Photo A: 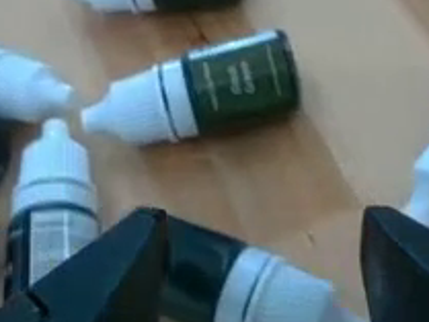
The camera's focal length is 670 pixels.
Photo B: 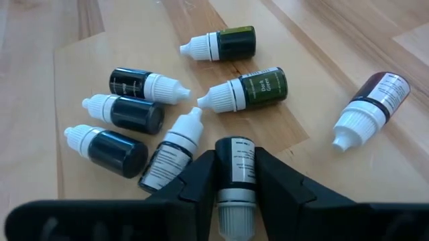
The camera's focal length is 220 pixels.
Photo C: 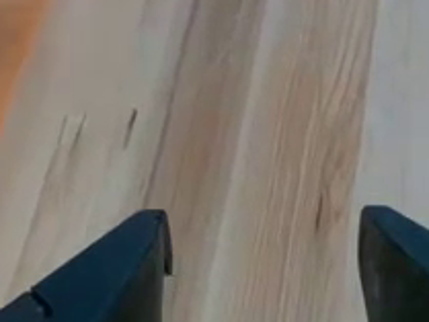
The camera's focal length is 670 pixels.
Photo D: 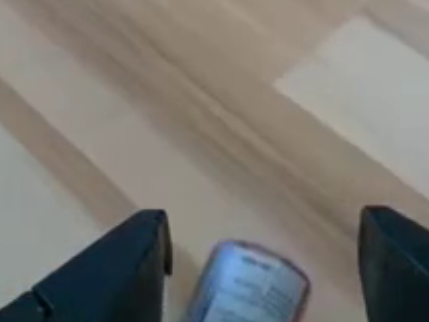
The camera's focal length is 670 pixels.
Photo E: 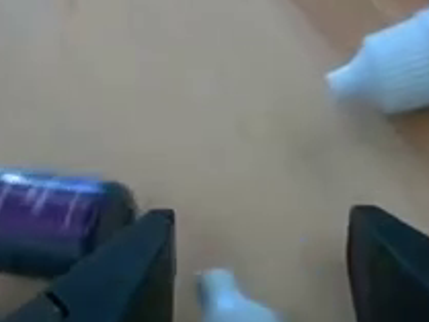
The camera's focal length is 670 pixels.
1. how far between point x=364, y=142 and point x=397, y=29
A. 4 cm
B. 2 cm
B
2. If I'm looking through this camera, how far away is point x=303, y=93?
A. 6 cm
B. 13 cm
B
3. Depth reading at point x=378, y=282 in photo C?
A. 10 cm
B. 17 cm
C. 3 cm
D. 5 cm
A
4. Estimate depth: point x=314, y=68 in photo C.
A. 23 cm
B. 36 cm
A
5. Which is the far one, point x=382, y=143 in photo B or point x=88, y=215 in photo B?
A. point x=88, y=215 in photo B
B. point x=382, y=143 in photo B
B
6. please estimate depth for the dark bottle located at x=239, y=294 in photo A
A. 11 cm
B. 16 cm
A
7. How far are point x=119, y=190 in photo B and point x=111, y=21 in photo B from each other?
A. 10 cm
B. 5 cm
A
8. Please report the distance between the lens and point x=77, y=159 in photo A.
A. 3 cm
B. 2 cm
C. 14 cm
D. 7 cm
C
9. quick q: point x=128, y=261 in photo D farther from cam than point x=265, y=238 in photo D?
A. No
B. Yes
A
